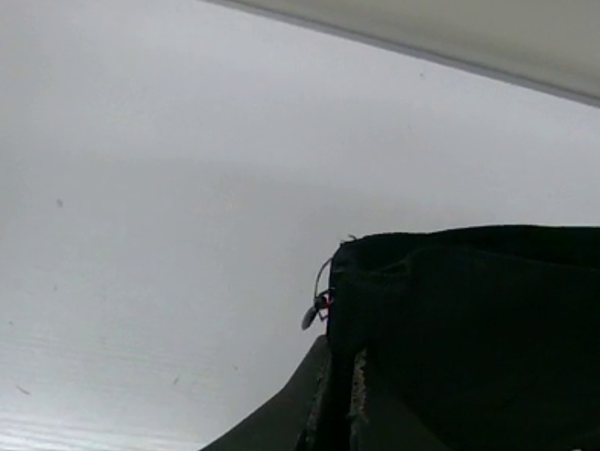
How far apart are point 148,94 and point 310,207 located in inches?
7.94

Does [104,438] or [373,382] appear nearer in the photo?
[373,382]

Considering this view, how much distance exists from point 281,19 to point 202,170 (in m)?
0.228

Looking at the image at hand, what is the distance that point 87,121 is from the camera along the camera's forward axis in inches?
24.28

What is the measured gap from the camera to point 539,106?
0.725 meters

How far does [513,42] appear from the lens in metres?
0.712

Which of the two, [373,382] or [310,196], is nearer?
[373,382]

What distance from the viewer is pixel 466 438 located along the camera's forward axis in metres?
0.162

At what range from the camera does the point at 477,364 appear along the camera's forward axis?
6.02 inches

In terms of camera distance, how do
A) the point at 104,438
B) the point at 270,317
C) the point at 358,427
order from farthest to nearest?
1. the point at 270,317
2. the point at 104,438
3. the point at 358,427

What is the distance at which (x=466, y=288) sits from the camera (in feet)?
0.478

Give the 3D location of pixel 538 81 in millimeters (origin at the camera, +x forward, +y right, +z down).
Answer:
(755, 305, -185)

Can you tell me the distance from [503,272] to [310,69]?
578 mm

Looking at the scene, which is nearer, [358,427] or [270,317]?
[358,427]

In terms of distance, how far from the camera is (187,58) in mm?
671

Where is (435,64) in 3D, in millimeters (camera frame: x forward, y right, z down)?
(727, 165, -193)

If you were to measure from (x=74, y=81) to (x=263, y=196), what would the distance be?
0.220 m

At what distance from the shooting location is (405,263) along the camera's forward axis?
144mm

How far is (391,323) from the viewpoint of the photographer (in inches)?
5.59

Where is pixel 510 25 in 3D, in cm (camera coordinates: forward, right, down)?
(69.3, 24.5, -23.3)

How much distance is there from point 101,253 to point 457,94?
0.434 m

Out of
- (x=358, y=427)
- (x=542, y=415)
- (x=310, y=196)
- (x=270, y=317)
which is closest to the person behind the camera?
(x=358, y=427)

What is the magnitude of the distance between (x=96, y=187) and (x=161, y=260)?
0.310 ft
